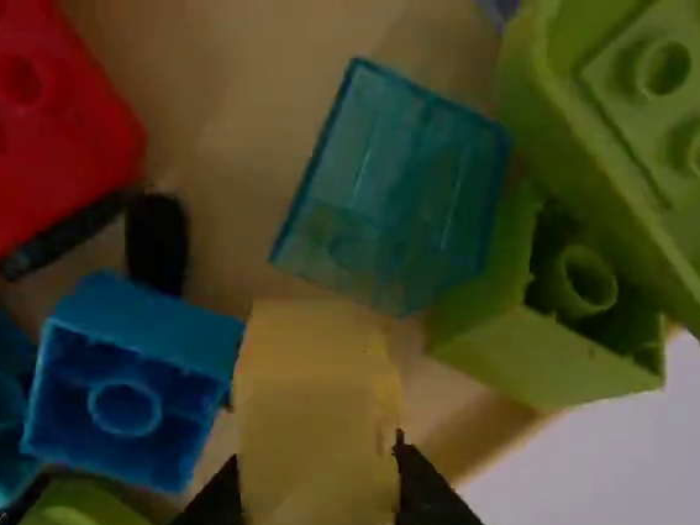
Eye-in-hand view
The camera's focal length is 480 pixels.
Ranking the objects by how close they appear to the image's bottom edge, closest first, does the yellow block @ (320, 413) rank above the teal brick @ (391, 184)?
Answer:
Yes.
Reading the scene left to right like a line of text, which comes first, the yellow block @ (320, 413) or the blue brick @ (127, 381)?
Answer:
The blue brick.
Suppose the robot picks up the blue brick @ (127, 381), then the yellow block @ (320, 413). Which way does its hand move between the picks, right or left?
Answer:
Right.
